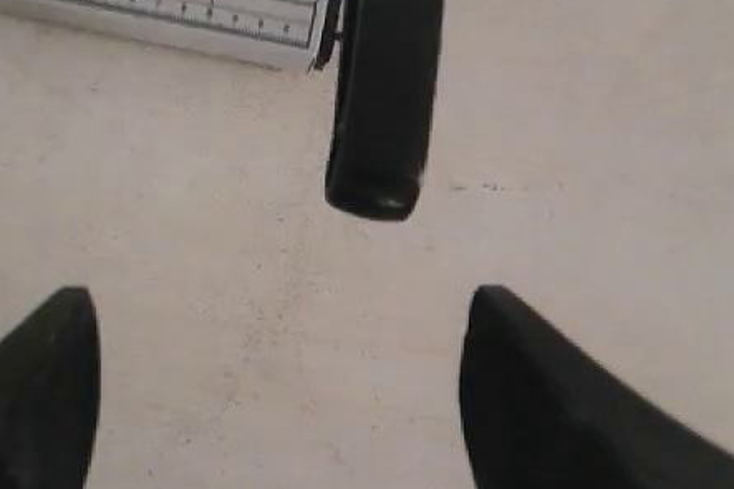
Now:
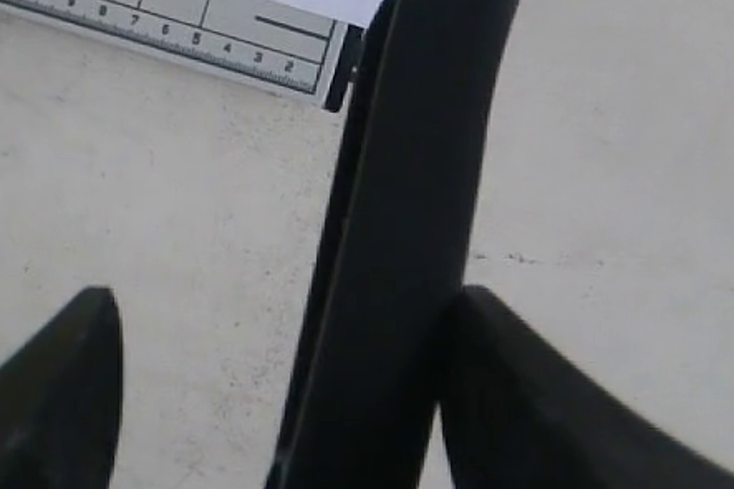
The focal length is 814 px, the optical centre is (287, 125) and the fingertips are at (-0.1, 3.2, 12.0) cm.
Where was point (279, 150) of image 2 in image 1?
[281, 116]
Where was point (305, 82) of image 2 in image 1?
[300, 39]
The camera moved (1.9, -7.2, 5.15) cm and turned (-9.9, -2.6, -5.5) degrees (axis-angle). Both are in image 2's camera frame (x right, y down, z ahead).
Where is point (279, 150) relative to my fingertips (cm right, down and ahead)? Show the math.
Match in image 1: (281, 116)
Lens distortion: small
Corrected for the turn = (281, 116) rotated by (9.9, 2.6, 5.5) degrees = (326, -25)
Parallax in y = -25 - 150 = -175 px
Pixels from centre = -25 - 125 = -150 px
Depth = (focal length * move down - pixels from centre * move ahead) / parallax = (814 * (-7.2) - (-150) * 5.15) / (-175) = (-5860.8 - (-772.5)) / (-175) = -5088.3 / (-175) = 29.1 cm
Right of the camera = (x - centre x) * depth / focal length = (279 - 287) * 29.1 / 814 = -0.3 cm
Down from the camera = (y - centre y) * depth / focal length = (150 - 125) * 29.1 / 814 = 0.9 cm
From the fingertips = (right, down, depth) - fingertips = (-0.3, 0.9, 29.1) - (-0.1, 3.2, 12.0) = (-0.2, -2.3, 17.1) cm
Is that point where the fingertips would close? no
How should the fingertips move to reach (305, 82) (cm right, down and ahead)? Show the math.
Match in image 1: (300, 39)
Lens distortion: small
Corrected for the turn = (300, 39) rotated by (9.9, 2.6, 5.5) degrees = (354, -104)
Parallax in y = -104 - 82 = -186 px
Pixels from centre = -104 - 125 = -229 px
Depth = (focal length * move down - pixels from centre * move ahead) / parallax = (814 * (-7.2) - (-229) * 5.15) / (-186) = (-5860.8 - (-1179.35)) / (-186) = -4681.45 / (-186) = 25.2 cm
Right of the camera = (x - centre x) * depth / focal length = (305 - 287) * 25.2 / 814 = 0.6 cm
Down from the camera = (y - centre y) * depth / focal length = (82 - 125) * 25.2 / 814 = -1.3 cm
From the fingertips = (right, down, depth) - fingertips = (0.6, -1.3, 25.2) - (-0.1, 3.2, 12.0) = (0.7, -4.5, 13.2) cm
Is that point where the fingertips would close? no
